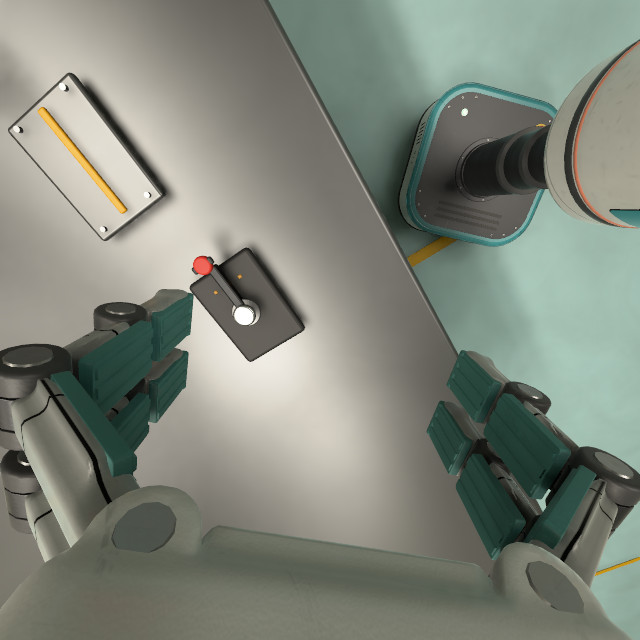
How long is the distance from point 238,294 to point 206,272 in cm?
6.2

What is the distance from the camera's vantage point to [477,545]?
0.78 m

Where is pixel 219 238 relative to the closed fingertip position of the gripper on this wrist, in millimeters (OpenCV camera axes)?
(-163, -154, 361)

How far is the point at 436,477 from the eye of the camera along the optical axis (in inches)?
27.43

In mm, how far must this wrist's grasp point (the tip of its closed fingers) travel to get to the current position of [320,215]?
397

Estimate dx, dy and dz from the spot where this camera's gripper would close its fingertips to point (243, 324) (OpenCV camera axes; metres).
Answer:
(-0.123, -0.015, 0.357)

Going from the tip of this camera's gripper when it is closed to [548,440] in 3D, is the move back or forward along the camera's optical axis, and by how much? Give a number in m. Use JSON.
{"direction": "back", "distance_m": 0.056}

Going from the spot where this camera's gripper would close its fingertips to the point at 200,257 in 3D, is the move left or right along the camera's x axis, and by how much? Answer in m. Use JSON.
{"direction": "left", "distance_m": 0.174}

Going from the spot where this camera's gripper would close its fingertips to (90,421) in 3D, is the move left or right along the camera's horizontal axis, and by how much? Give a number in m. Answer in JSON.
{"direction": "left", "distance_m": 0.044}

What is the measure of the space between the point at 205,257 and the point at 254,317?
0.378ft

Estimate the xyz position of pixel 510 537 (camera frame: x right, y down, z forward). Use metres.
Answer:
(0.060, 0.068, 0.099)

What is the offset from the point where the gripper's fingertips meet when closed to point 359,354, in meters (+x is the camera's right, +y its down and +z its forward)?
(0.073, 0.042, 0.439)

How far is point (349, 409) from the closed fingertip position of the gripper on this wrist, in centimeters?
51.1

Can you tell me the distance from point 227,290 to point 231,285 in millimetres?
10

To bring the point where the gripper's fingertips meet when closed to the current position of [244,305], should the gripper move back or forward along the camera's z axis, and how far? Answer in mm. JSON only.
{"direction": "forward", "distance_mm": 347}

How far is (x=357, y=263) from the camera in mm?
525

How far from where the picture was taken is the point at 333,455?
0.67 meters

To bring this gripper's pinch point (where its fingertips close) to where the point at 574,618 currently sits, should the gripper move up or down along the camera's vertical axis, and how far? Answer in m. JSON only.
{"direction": "down", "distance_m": 0.020}

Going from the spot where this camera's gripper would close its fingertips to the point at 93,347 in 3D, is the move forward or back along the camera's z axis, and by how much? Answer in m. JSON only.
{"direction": "back", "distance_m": 0.062}

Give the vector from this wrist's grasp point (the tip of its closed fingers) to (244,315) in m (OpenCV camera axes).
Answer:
(-0.120, -0.030, 0.351)
